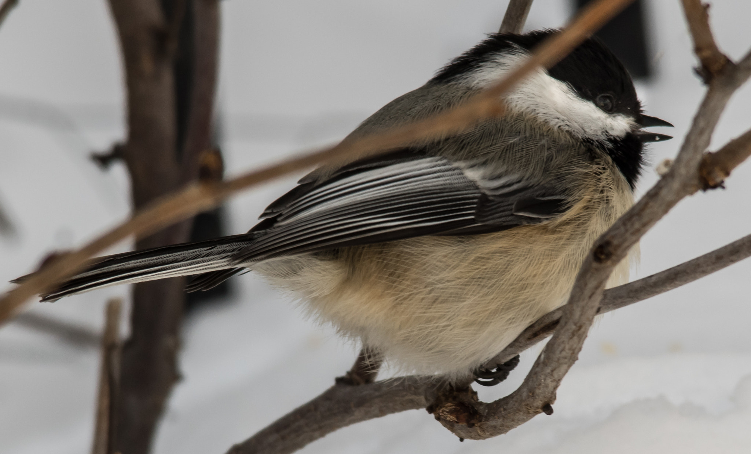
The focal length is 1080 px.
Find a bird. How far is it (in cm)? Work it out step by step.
Pixel: (442, 214)
Endpoints: (46, 300), (667, 124)
Span in pixels = sqrt((667 - 46)**2 + (300 - 124)**2) = 645 px
True span ~ 12.2 cm
Distance = focal length * true span / span in pixels = 1080 * 12.2 / 645 = 20.4 cm
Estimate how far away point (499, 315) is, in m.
0.20
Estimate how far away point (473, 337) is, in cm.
20.1
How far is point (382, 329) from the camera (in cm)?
20.9
